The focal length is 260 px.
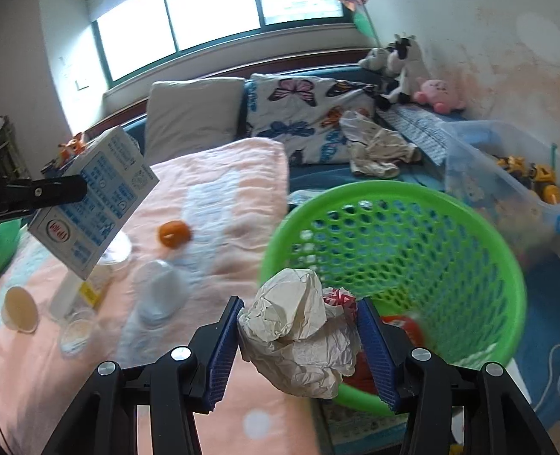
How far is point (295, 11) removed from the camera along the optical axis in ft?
4.89

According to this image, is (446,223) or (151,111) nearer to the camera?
(446,223)

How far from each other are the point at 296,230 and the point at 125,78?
2.26 meters

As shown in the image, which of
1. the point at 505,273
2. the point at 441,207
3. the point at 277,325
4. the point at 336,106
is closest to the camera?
the point at 277,325

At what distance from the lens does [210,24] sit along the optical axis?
1510 mm

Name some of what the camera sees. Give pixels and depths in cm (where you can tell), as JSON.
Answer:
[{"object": "paper cup", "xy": [20, 311]}, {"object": "orange peel", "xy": [175, 234], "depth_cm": 31.8}, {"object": "carton", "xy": [93, 208], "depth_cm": 15.6}, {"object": "crumpled paper ball", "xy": [298, 332], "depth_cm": 8.9}, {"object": "pink blanket", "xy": [221, 200], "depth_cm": 39.0}, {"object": "clear toy bin", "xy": [520, 179]}]

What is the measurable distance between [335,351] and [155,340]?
0.20 meters

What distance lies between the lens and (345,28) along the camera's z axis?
1454 millimetres

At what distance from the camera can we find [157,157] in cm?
114.2

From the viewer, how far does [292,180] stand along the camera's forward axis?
0.98m

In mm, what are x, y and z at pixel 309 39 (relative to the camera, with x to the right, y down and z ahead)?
(181, -1332, 1506)

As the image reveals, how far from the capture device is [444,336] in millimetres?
296

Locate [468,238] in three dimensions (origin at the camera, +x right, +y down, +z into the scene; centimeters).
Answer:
(22.5, 1.1, 25.8)

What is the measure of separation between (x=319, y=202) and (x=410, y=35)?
115.3 cm

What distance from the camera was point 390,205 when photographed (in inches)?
12.40

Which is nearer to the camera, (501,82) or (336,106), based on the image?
(501,82)

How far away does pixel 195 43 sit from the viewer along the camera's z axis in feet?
5.22

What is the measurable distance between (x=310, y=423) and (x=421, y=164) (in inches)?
37.96
